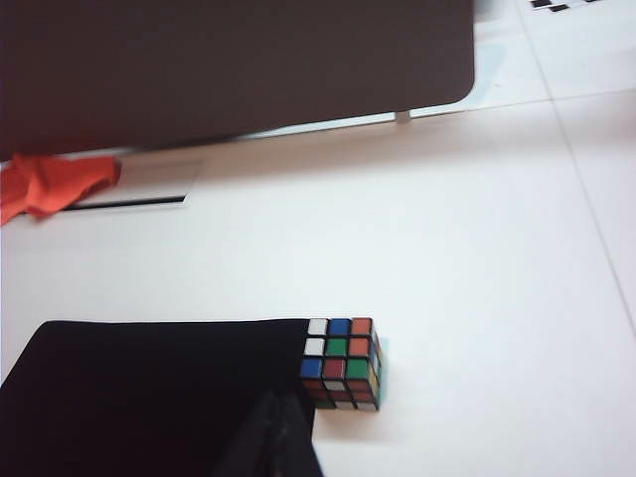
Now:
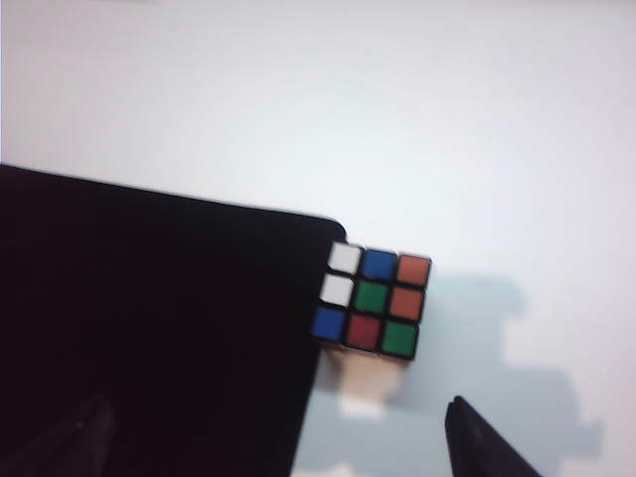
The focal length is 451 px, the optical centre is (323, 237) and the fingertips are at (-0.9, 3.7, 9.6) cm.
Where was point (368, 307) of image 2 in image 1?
[335, 353]
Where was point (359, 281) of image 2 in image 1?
[327, 339]
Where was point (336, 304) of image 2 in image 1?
[314, 355]
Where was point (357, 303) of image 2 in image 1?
[328, 351]
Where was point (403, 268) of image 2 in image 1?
[355, 326]
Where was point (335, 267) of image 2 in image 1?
[312, 333]
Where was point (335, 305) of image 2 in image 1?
[314, 356]
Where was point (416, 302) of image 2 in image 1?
[365, 345]
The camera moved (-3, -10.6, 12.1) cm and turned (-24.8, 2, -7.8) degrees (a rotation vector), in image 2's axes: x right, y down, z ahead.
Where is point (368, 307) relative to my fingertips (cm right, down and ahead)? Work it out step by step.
Match in image 1: (335, 353)
Lens distortion: small
Corrected for the turn = (335, 353) rotated by (24.8, -2, 7.8) degrees = (317, 154)
Shift in y = 154 − 307 = -153 px
Pixels from centre = 154 − 237 = -83 px
Depth = (focal length × move down − pixels from centre × move ahead) ÷ shift = (451 × (-10.6) − (-83) × 12.1) ÷ (-153) = (-4780.6 − (-1004.3)) ÷ (-153) = -3776.3 ÷ (-153) = 24.7 cm
Right of the camera = (x − centre x) × depth ÷ focal length = (368 − 323) × 24.7 ÷ 451 = 2.5 cm
Down from the camera = (y − centre y) × depth ÷ focal length = (307 − 237) × 24.7 ÷ 451 = 3.8 cm
Offset = (right, down, depth) − fingertips = (2.5, 3.8, 24.7) − (-0.9, 3.7, 9.6) = (3.4, 0.1, 15.1) cm
Is that point where the fingertips would close? no
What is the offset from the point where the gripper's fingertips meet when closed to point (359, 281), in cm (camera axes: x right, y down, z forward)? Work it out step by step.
Match in image 1: (327, 339)
Lens distortion: small
Corrected for the turn = (327, 339) rotated by (24.8, -2, 7.8) degrees = (311, 140)
Shift in y = 140 − 281 = -141 px
Pixels from centre = 140 − 237 = -97 px
Depth = (focal length × move down − pixels from centre × move ahead) ÷ shift = (451 × (-10.6) − (-97) × 12.1) ÷ (-141) = (-4780.6 − (-1173.7)) ÷ (-141) = -3606.9 ÷ (-141) = 25.6 cm
Right of the camera = (x − centre x) × depth ÷ focal length = (359 − 323) × 25.6 ÷ 451 = 2.0 cm
Down from the camera = (y − centre y) × depth ÷ focal length = (281 − 237) × 25.6 ÷ 451 = 2.5 cm
Offset = (right, down, depth) − fingertips = (2.0, 2.5, 25.6) − (-0.9, 3.7, 9.6) = (2.9, -1.2, 16.0) cm
Is that point where the fingertips would close? no
